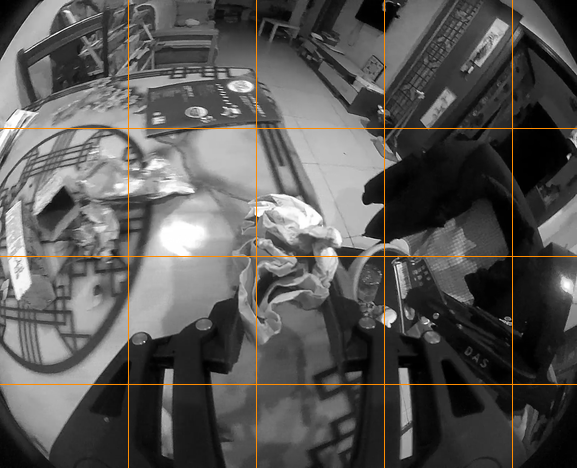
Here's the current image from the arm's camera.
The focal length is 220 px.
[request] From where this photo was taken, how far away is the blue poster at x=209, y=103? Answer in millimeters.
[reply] 368 mm
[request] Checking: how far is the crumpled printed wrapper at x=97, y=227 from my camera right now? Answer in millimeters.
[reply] 168 mm
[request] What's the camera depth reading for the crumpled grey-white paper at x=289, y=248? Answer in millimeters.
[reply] 108 mm
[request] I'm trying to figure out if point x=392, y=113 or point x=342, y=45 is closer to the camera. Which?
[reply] point x=392, y=113
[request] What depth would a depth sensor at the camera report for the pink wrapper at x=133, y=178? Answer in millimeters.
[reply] 187 mm
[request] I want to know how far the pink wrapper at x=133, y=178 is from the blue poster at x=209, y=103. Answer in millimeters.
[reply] 263 mm
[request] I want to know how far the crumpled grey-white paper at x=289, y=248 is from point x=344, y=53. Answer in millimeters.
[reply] 3629 mm
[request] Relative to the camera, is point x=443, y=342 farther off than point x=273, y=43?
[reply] no
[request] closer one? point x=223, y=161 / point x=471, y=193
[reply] point x=223, y=161
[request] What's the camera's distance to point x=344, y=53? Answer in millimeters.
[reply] 2497 mm
